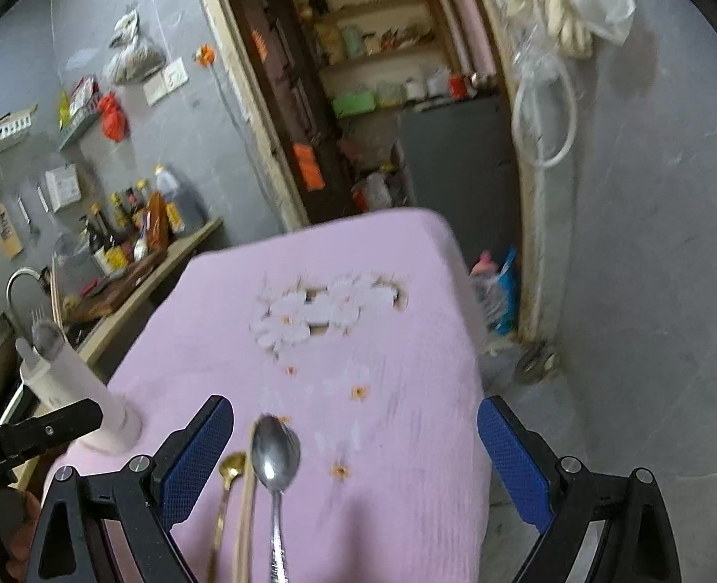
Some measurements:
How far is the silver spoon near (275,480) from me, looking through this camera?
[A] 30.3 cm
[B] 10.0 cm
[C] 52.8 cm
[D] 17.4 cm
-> D
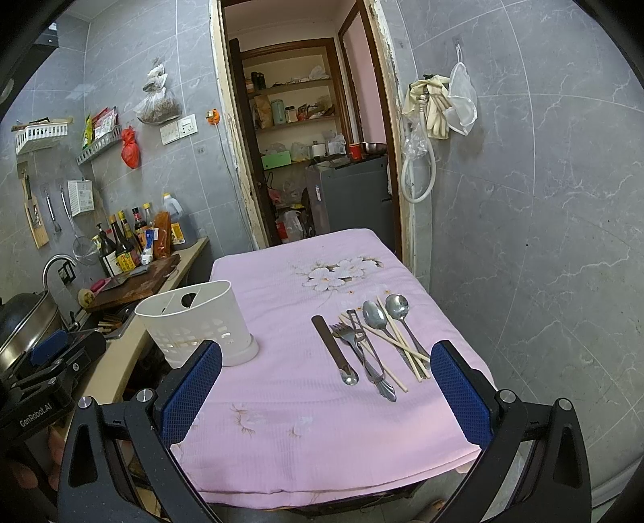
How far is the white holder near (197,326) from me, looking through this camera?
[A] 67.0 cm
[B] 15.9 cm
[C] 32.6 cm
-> C
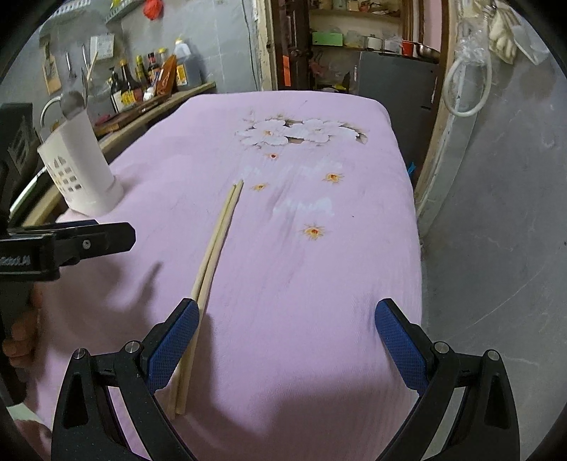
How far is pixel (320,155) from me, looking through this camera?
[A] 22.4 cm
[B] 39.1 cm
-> A
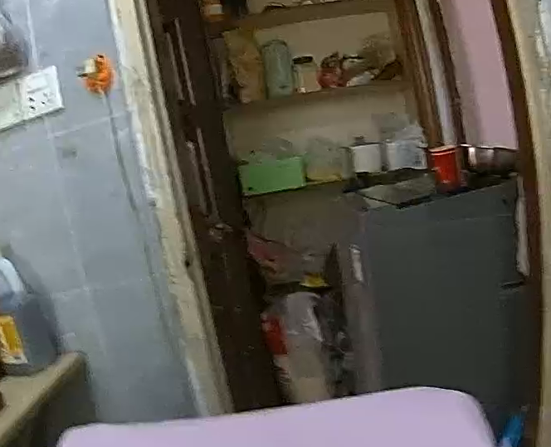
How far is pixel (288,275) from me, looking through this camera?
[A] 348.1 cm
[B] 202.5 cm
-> B
